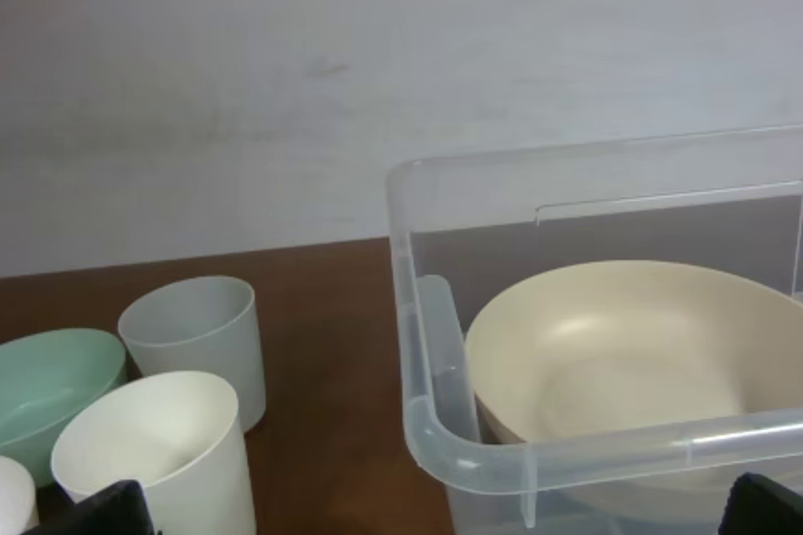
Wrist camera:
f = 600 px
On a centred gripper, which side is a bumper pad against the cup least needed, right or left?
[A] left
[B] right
[B]
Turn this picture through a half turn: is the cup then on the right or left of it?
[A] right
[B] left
[A]
